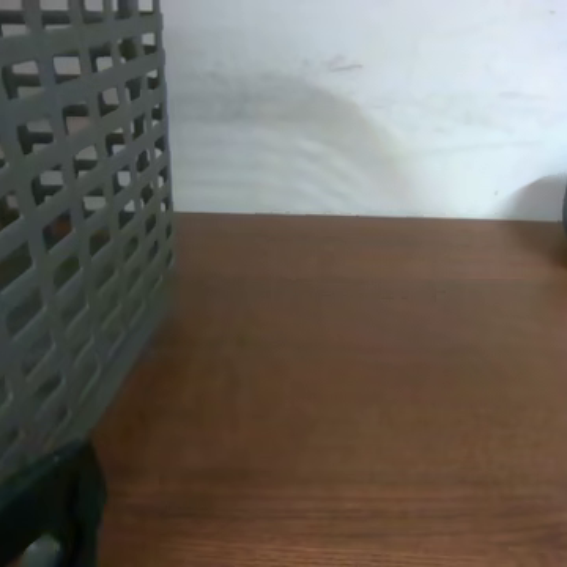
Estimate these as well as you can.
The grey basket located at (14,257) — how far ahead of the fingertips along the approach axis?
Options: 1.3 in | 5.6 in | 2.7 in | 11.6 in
5.6 in
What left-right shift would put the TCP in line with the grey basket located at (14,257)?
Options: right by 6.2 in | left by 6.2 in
left by 6.2 in
